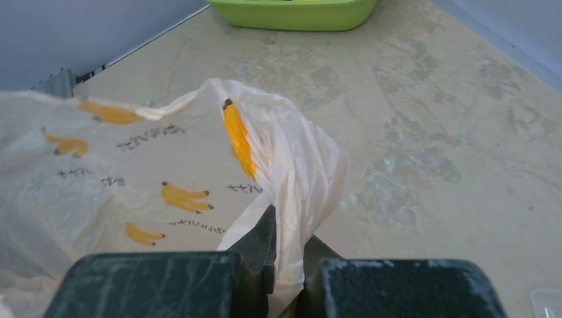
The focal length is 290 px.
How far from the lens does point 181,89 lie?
1.849 ft

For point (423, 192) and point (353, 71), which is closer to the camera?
point (423, 192)

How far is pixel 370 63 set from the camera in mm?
479

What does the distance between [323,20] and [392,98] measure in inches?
7.25

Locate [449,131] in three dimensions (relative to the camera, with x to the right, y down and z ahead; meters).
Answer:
(0.227, -0.044, 0.399)

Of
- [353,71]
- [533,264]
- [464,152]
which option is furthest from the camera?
[353,71]

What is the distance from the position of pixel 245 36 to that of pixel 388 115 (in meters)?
0.334

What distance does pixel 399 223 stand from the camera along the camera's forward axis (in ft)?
1.200

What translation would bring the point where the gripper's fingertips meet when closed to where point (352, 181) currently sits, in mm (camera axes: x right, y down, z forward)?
(94, 0, 255)

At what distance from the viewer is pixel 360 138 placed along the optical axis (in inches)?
16.83

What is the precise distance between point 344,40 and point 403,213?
1.060 feet

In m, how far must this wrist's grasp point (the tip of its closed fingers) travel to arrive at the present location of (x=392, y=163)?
0.294

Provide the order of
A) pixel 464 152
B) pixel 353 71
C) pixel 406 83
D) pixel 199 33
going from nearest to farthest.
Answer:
pixel 464 152 < pixel 406 83 < pixel 353 71 < pixel 199 33

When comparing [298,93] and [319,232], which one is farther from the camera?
[298,93]

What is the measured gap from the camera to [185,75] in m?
0.577

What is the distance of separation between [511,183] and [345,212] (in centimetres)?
20.7

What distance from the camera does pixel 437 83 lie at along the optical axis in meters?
0.434

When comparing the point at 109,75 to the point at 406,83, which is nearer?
the point at 406,83

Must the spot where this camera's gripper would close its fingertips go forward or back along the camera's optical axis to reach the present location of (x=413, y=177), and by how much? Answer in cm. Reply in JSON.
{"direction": "forward", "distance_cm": 23.7}

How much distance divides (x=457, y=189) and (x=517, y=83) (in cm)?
18.7

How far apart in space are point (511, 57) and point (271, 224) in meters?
0.493

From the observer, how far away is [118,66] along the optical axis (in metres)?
0.647

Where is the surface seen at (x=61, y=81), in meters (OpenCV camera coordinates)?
(-0.527, -0.192, 0.668)

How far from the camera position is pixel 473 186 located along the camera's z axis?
1.189ft

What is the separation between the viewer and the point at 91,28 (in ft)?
2.094

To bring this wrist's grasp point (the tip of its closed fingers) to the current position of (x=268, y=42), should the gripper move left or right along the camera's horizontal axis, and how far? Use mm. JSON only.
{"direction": "left", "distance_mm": 32}

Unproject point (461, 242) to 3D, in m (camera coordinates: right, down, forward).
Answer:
(0.209, 0.095, 0.340)
